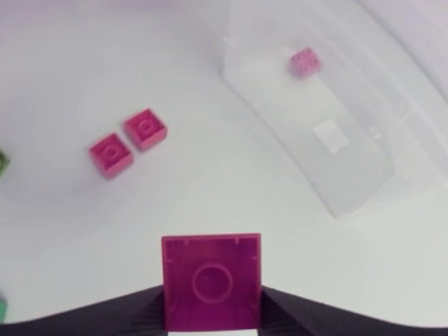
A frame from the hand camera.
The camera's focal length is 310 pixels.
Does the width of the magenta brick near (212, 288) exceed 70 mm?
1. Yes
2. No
2
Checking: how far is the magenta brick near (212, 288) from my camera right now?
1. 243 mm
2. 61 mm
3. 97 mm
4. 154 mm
3
